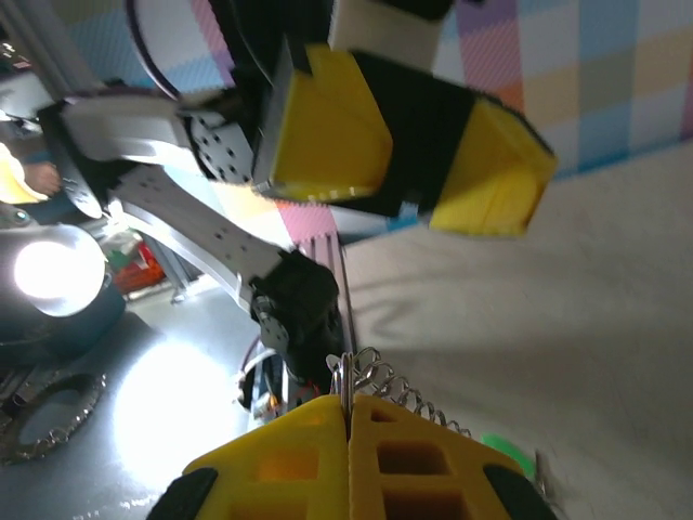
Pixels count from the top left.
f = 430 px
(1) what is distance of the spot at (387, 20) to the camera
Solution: The spot at (387, 20) sits about 17.5 centimeters away.
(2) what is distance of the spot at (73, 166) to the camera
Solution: The spot at (73, 166) sits about 40.0 centimeters away.
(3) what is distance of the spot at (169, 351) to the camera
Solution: The spot at (169, 351) sits about 62.7 centimeters away.
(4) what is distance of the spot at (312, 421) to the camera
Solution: The spot at (312, 421) sits about 8.0 centimeters away.
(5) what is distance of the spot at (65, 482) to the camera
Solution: The spot at (65, 482) sits about 47.9 centimeters away.
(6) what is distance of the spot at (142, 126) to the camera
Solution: The spot at (142, 126) sits about 33.5 centimeters away.
